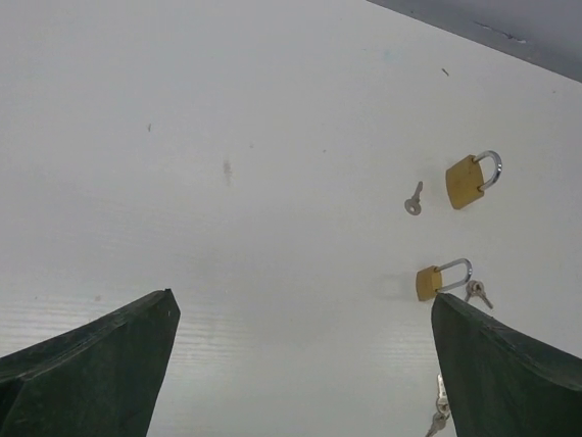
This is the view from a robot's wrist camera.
What side-to-side motion aligns the claw with the silver key seen at (474,285)? Use centimeters.
Answer:
16.6 cm right
Can you confirm the brass padlock seen at (465,181) lies to the right of the end effector? Return a boolean.
Answer:
True
How far is the silver key seen at (474,285) in front of your fingers, counting only the direction they point? Use centimeters.
Answer:
18.6 cm
How much more must the gripper move forward for its fingers to be level with the brass padlock seen at (465,181)? Use centimeters.
Answer:
27.4 cm
